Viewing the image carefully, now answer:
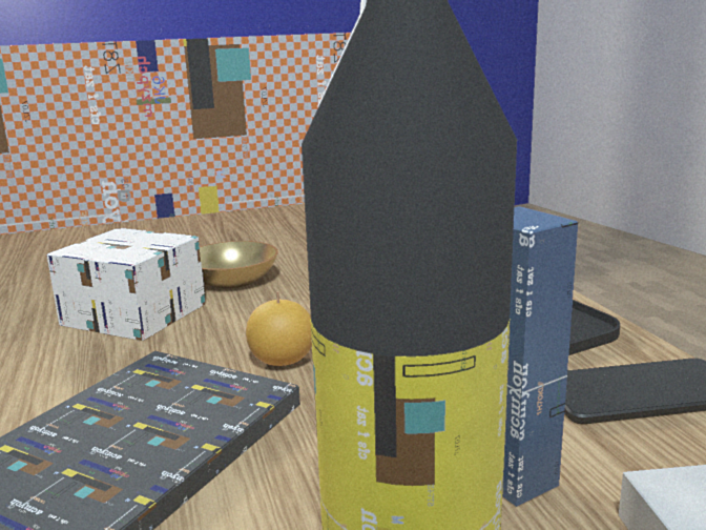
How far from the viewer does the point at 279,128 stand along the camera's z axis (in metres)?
1.147

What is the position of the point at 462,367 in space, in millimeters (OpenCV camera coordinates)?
(44, 41, 279)

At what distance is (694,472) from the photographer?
40.2cm

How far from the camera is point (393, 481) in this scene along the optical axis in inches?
11.50

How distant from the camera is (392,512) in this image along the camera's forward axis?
29.7 cm

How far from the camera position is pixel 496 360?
0.291 m

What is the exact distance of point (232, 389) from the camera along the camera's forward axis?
540 mm

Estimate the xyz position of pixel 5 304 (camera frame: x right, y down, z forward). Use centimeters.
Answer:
(-38.8, 4.4, 78.0)

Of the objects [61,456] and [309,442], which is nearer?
[61,456]

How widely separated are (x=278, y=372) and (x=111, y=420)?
0.490 feet

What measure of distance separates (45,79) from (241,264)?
0.444 meters

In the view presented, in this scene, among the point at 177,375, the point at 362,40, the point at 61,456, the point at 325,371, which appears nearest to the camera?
the point at 362,40

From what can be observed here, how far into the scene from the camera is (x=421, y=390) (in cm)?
27.8

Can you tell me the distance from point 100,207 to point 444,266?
94.5 cm

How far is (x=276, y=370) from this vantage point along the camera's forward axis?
606 mm

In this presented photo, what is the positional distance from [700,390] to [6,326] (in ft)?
2.124
